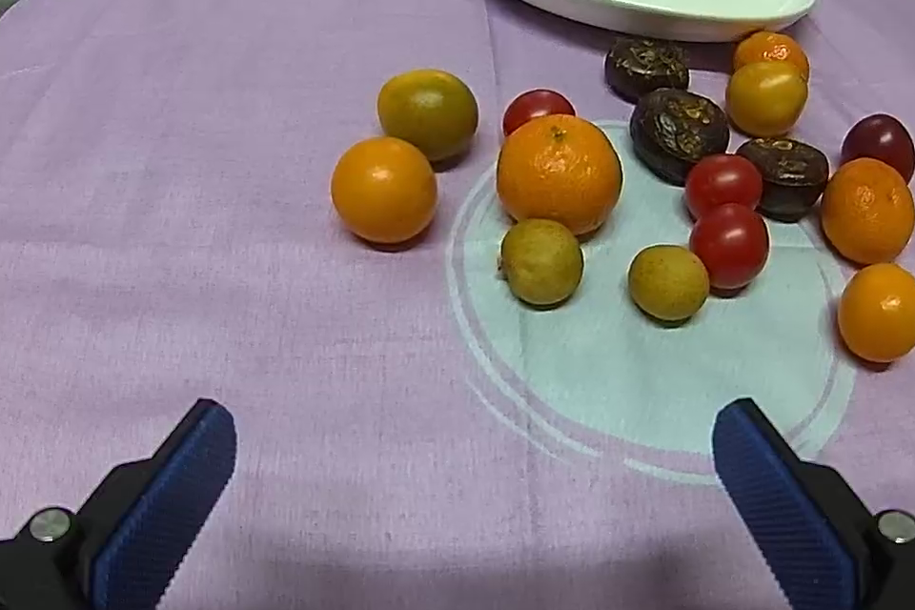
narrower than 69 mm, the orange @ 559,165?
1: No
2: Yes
2
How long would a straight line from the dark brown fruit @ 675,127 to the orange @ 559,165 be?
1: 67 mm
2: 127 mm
1
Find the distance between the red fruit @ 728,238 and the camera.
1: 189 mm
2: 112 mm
1
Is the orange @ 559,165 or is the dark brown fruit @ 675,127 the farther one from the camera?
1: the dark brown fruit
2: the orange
1
